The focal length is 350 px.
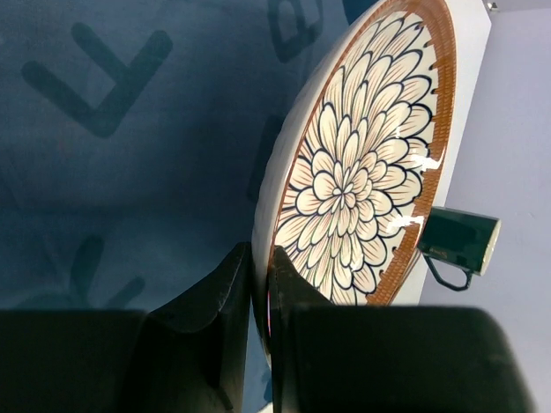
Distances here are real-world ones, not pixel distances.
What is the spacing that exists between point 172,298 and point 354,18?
0.786ft

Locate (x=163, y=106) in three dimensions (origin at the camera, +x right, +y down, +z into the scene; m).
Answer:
(-0.052, -0.046, 0.160)

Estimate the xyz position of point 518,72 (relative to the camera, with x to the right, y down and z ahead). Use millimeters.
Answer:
(452, -249, 637)

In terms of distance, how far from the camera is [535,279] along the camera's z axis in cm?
65.0

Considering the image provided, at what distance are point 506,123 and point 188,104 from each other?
69.5 centimetres

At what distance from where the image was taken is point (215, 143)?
7.45 inches

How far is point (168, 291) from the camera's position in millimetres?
191

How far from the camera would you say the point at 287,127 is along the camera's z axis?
4.64 inches

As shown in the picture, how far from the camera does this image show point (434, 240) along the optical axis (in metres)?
0.489

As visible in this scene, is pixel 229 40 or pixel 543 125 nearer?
pixel 229 40

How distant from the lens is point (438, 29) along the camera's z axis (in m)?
0.177

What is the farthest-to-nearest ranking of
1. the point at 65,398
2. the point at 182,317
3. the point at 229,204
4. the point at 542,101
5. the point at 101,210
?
the point at 542,101 → the point at 229,204 → the point at 101,210 → the point at 182,317 → the point at 65,398

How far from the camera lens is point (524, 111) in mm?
637

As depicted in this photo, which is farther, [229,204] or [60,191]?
[229,204]

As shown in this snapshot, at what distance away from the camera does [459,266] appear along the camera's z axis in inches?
18.73

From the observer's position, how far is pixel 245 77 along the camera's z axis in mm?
193

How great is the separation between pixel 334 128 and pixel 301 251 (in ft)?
0.217

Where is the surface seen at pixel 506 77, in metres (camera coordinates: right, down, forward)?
(0.437, -0.244, 0.649)

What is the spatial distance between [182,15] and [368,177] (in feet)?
0.467

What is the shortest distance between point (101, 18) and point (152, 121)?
43 mm

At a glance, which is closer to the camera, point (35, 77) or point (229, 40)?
point (35, 77)

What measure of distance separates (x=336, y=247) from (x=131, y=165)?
0.131 m

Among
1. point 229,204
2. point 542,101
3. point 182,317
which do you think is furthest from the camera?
point 542,101
